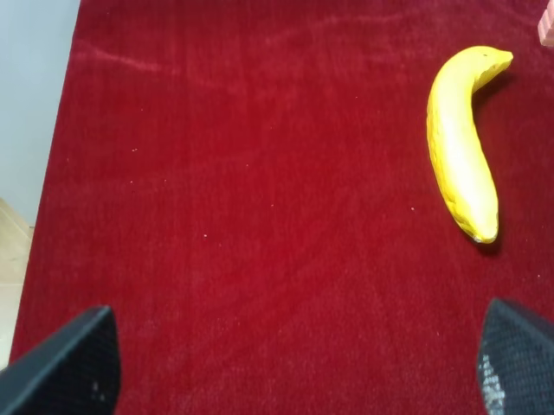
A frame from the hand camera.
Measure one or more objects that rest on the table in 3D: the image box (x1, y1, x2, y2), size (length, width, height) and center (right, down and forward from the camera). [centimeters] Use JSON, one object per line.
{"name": "yellow banana", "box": [427, 46, 512, 243], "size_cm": [18.0, 6.1, 4.0], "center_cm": [14.7, -5.4, 42.3]}

